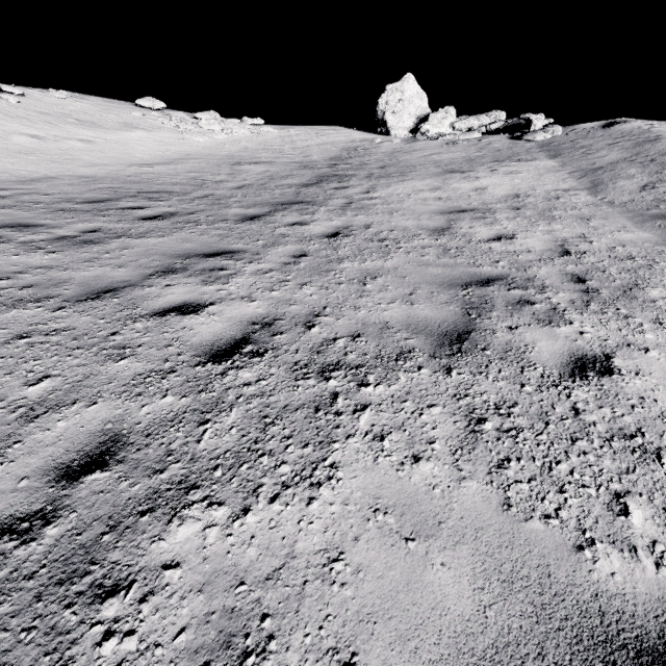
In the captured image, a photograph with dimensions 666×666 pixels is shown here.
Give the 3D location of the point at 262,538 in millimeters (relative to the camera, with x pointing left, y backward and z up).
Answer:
(359, -1703, -1051)

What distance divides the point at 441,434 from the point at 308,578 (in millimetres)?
1221

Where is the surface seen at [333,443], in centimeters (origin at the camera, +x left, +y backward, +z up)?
(0, -221, -73)

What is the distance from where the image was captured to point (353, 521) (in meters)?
1.79

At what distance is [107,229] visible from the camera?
6.41 m

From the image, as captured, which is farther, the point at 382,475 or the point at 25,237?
the point at 25,237

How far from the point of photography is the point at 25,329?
130 inches

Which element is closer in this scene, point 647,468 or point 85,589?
point 85,589

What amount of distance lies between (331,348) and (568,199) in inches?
358

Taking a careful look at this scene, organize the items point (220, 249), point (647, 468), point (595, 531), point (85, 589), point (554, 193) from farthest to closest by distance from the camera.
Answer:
point (554, 193) → point (220, 249) → point (647, 468) → point (595, 531) → point (85, 589)

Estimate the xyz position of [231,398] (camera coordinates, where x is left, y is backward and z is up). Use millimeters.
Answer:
(785, -2576, -503)

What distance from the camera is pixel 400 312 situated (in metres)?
3.81

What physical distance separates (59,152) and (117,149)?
7.34 ft

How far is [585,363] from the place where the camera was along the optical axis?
3.02 metres

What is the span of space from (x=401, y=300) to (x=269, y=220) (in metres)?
4.52

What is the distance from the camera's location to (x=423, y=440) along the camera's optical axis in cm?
225

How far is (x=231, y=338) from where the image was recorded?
330 cm

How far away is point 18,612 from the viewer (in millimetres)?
1427

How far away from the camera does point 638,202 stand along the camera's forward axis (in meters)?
8.19

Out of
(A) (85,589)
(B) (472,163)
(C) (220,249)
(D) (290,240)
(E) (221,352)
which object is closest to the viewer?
(A) (85,589)

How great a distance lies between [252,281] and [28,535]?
3.34m

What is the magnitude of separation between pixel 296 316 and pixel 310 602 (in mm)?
2631

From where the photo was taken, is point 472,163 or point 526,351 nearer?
point 526,351
